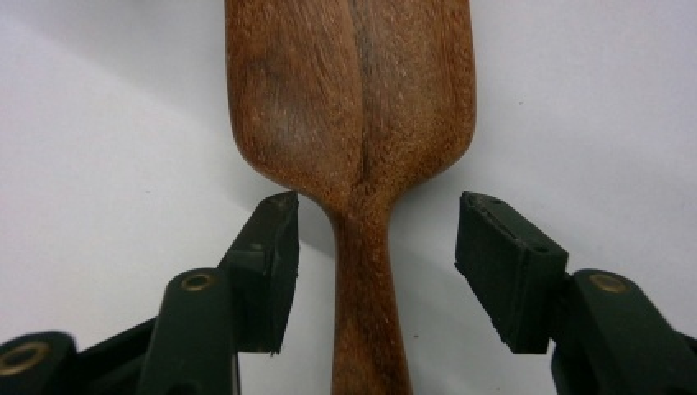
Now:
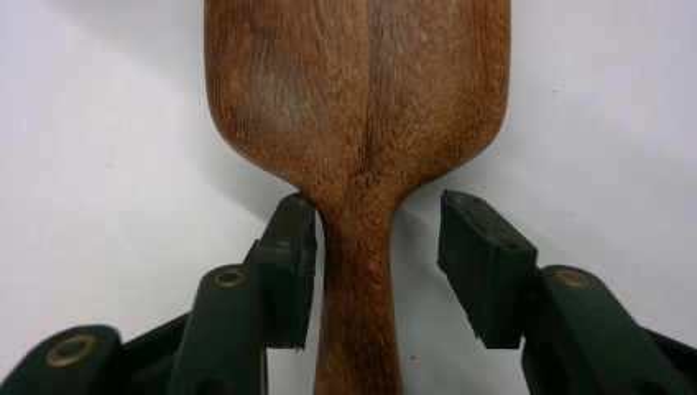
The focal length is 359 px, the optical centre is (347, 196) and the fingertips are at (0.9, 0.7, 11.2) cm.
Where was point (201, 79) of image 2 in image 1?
[225, 115]
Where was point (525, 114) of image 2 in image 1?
[495, 124]
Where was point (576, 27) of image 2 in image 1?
[535, 47]
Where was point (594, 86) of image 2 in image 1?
[554, 96]
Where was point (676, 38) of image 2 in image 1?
[619, 52]
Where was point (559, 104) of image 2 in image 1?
[526, 114]
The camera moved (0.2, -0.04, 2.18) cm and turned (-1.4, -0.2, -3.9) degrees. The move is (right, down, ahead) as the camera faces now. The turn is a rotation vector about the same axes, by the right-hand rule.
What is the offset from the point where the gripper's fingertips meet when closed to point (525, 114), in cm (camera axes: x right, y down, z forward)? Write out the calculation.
Same point in image 1: (495, 124)
Lens distortion: small
Corrected for the turn = (495, 124) rotated by (1.4, 0.2, 3.9) degrees = (502, 125)
Shift in x = 502 - 525 = -23 px
Pixels from centre = 502 - 347 = 155 px
Depth = (focal length * move right - pixels from centre * move ahead) / shift = (359 * 0.2 - 155 * 2.18) / (-23) = (71.8 - 337.9) / (-23) = -266.1 / (-23) = 11.6 cm
Right of the camera = (x - centre x) * depth / focal length = (525 - 347) * 11.6 / 359 = 5.8 cm
Down from the camera = (y - centre y) * depth / focal length = (114 - 196) * 11.6 / 359 = -2.6 cm
Offset = (right, down, depth) - fingertips = (5.8, -2.6, 11.6) - (0.9, 0.7, 11.2) = (4.9, -3.3, 0.4) cm
Between the fingers? no
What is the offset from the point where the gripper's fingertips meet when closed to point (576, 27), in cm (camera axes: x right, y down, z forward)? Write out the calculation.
Same point in image 1: (535, 47)
Lens distortion: small
Corrected for the turn = (535, 47) rotated by (1.4, 0.2, 3.9) degrees = (549, 50)
Shift in x = 549 - 576 = -27 px
Pixels from centre = 549 - 347 = 202 px
Depth = (focal length * move right - pixels from centre * move ahead) / shift = (359 * 0.2 - 202 * 2.18) / (-27) = (71.8 - 440.36) / (-27) = -368.56 / (-27) = 13.7 cm
Right of the camera: about 8.9 cm
Down from the camera: about -6.5 cm
Offset = (right, down, depth) - fingertips = (8.9, -6.5, 13.7) - (0.9, 0.7, 11.2) = (8.0, -7.2, 2.5) cm
Between the fingers? no
